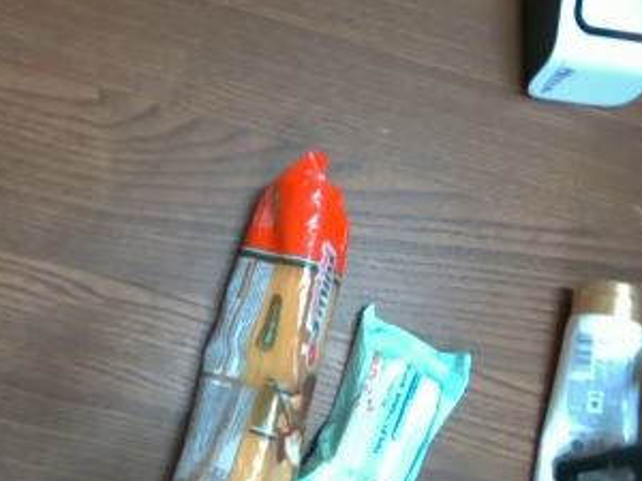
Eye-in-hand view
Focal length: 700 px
Range to the spot at pixel [326, 41]?
(A) 0.234 m
(B) 0.508 m
(C) 0.050 m
(D) 0.108 m
Answer:
B
What's the depth to the spot at pixel [352, 105]?
(A) 0.502 m
(B) 0.264 m
Answer:
A
Tell me the distance between the camera and the spot at pixel [334, 261].
(A) 0.835 m
(B) 0.113 m
(C) 0.220 m
(D) 0.429 m
Answer:
D
